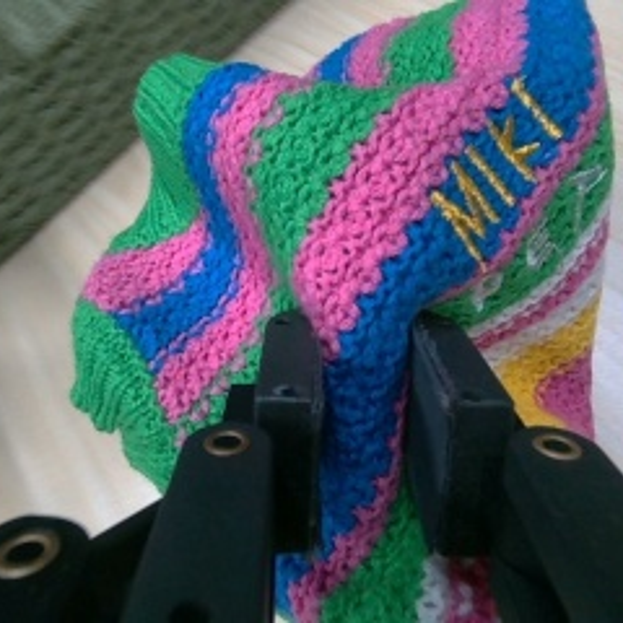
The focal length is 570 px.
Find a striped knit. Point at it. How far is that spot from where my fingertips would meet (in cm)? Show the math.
Where the fingertips would meet: at (347, 344), depth ~ 11.2 cm
Striped knit: at (382, 188), depth ~ 8.6 cm
Forward = object depth - fingertip depth = 8.6 - 11.2 = -2.6 cm
Right of the fingertips ~ 0.3 cm
Down from the fingertips ~ -2.5 cm
Straight-line distance = sqrt(forward**2 + right**2 + down**2) = sqrt((-2.6)**2 + 0.3**2 + (-2.5)**2) = 3.6 cm
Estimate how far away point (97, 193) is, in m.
0.32
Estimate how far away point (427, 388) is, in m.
0.08
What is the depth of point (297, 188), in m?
0.09
